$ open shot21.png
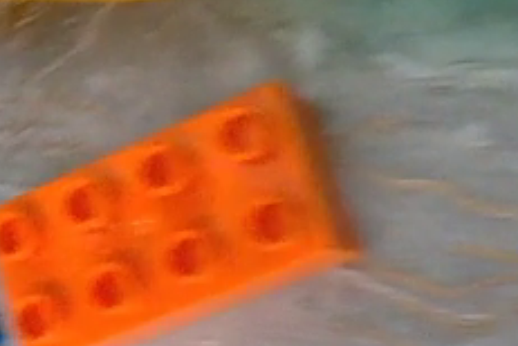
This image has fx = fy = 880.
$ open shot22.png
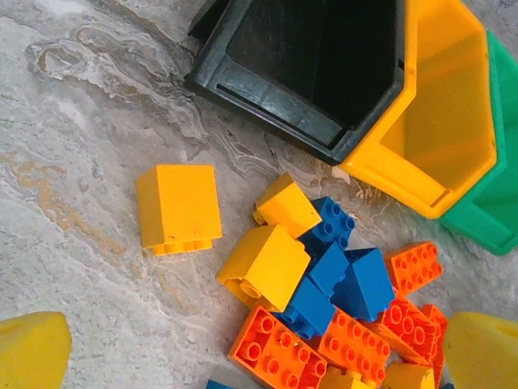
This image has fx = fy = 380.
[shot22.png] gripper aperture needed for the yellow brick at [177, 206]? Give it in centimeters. 4.2 cm
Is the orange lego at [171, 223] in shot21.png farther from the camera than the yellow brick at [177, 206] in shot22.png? nope
